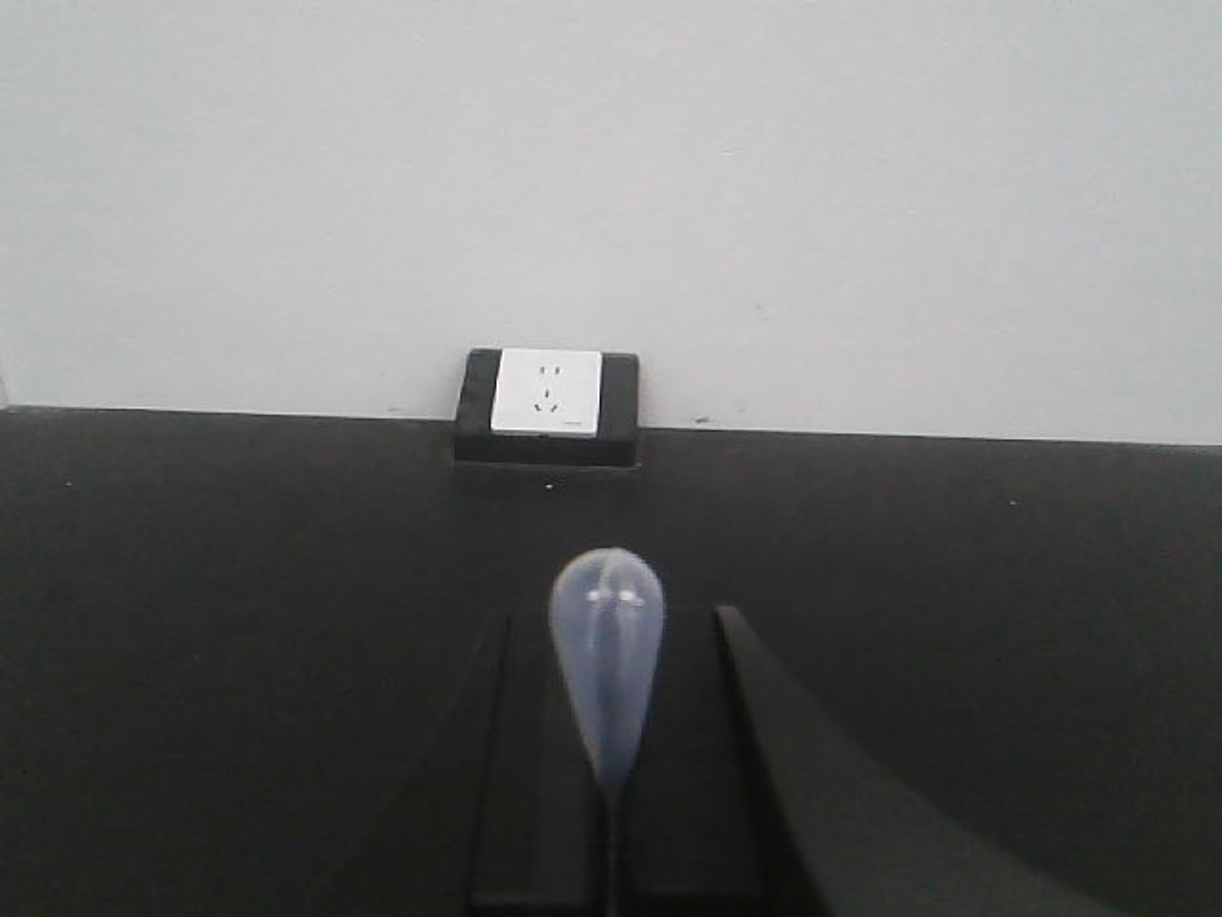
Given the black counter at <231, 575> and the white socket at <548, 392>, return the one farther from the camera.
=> the white socket
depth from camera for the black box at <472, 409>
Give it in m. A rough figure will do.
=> about 0.77 m
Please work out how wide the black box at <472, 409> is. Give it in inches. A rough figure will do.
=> about 6 in
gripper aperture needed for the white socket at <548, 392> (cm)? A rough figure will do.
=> about 9 cm
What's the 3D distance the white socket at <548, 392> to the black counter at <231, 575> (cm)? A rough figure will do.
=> about 29 cm
